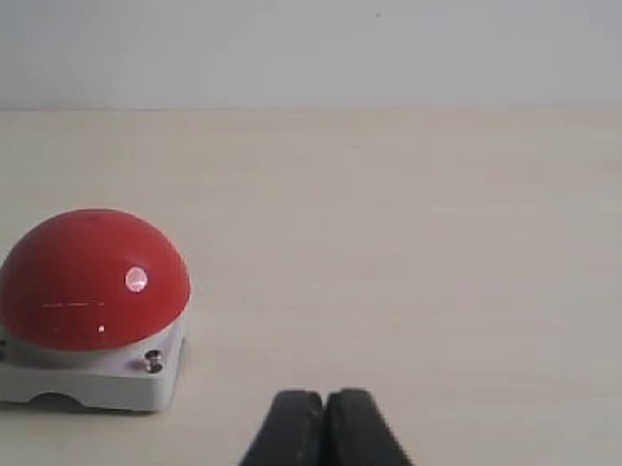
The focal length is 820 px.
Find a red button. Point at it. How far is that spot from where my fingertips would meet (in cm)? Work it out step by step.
Where the fingertips would meet: pixel (315, 440), depth ~ 12.0 cm
Red button: pixel (96, 279), depth ~ 35.5 cm
Forward = object depth - fingertip depth = 35.5 - 12.0 = 23.5 cm
Right of the fingertips ~ -9.5 cm
Down from the fingertips ~ -0.7 cm
Total distance = sqrt(forward**2 + right**2 + down**2) = sqrt(23.5**2 + (-9.5)**2 + (-0.7)**2) = 25.4 cm
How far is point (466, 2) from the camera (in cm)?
64.7
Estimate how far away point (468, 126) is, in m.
0.68
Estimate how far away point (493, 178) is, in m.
0.60
